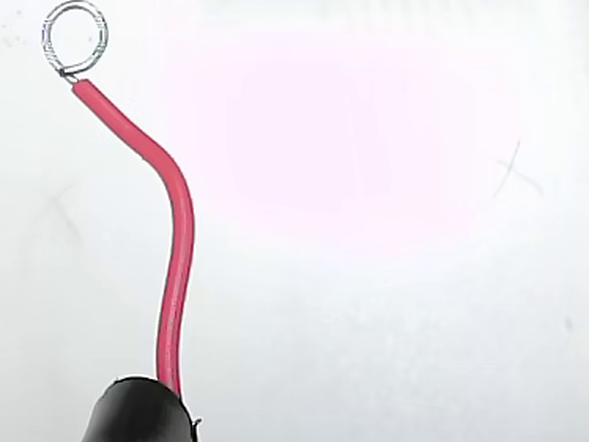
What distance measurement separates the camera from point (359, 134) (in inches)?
10.44

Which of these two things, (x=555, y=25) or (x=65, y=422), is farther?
(x=555, y=25)

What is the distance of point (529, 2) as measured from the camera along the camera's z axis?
0.927 ft

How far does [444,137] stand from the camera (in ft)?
0.87

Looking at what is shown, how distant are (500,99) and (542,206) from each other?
3.1 centimetres

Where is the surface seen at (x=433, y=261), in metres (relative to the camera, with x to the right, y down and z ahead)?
(0.033, 0.010, 0.253)

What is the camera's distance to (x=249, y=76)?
27.0cm

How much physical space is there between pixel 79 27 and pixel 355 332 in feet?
0.35

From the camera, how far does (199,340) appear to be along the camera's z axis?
244mm

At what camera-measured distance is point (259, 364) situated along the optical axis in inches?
9.54

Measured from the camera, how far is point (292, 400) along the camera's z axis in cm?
23.9

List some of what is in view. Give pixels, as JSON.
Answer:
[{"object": "wire", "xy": [181, 244]}, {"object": "shiny metal ring", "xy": [79, 35]}]

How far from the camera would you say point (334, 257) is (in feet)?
0.83

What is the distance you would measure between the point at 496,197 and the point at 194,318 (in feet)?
0.26

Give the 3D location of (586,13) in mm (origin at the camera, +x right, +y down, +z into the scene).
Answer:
(80, -56, 282)

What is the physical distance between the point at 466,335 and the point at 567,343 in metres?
0.03
